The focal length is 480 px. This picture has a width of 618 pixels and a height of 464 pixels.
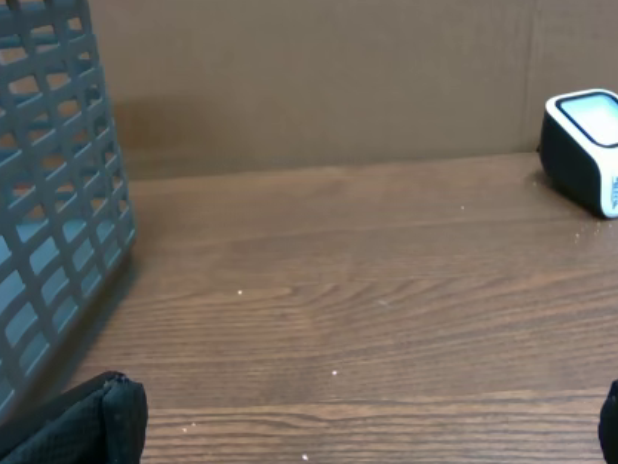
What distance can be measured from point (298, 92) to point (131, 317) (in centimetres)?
32.7

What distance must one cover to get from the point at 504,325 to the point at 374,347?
9.5 cm

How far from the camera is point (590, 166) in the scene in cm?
41.3

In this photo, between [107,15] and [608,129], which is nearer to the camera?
[608,129]

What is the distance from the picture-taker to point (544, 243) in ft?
1.340

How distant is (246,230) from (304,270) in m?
0.107

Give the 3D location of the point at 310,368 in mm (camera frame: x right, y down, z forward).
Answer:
(2, 93, 329)

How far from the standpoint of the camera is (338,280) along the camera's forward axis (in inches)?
16.13

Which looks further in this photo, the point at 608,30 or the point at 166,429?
the point at 608,30

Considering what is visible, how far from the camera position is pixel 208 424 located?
0.304 meters

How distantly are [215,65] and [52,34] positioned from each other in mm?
273

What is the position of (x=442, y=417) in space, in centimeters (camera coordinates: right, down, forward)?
(7.9, 11.0, 27.8)

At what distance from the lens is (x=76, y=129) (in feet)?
1.152

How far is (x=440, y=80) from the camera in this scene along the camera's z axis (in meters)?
0.557

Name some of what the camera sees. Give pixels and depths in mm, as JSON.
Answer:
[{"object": "scanner", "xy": [609, 151], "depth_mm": 406}]

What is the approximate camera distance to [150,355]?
0.369 metres

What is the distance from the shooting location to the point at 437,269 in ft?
1.318

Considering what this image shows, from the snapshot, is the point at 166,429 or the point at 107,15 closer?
the point at 166,429
